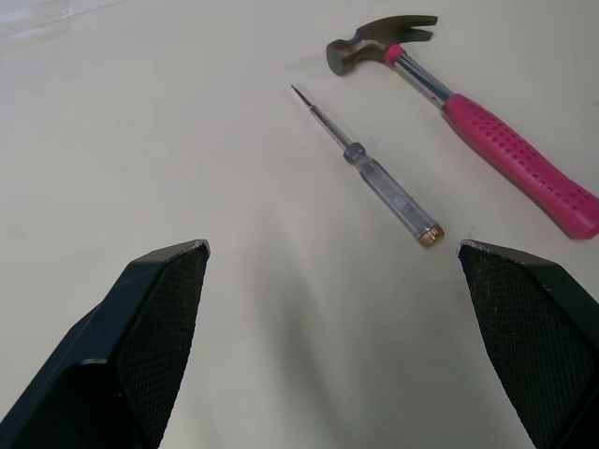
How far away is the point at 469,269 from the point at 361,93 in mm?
161

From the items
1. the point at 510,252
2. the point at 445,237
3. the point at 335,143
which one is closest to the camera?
the point at 510,252

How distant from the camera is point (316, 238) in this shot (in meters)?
0.18

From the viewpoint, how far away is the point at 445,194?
19.3 cm

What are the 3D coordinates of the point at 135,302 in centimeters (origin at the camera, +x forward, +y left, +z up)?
(6.3, 2.8, -1.4)

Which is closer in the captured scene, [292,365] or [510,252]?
[510,252]

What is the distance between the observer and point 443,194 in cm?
19.3

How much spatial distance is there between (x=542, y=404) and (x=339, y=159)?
155mm

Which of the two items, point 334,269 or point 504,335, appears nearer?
point 504,335

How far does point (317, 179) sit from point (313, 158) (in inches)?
0.54

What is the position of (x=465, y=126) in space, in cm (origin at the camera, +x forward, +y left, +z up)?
(19.7, -9.0, 5.2)

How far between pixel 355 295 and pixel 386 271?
0.063 ft

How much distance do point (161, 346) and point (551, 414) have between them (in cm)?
7.2

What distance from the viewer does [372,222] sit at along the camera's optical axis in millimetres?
188

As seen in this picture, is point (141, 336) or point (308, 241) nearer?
point (141, 336)

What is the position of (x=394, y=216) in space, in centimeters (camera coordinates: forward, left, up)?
(18.8, -4.8, 0.4)

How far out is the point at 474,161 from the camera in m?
0.20

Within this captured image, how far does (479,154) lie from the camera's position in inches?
7.92

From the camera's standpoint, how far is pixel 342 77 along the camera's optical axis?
0.763 feet

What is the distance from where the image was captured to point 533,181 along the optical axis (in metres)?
0.18

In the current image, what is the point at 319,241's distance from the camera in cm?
18.4

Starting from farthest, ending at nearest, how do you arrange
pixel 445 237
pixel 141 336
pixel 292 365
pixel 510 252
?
pixel 445 237, pixel 292 365, pixel 510 252, pixel 141 336

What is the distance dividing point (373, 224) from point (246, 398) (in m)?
0.10
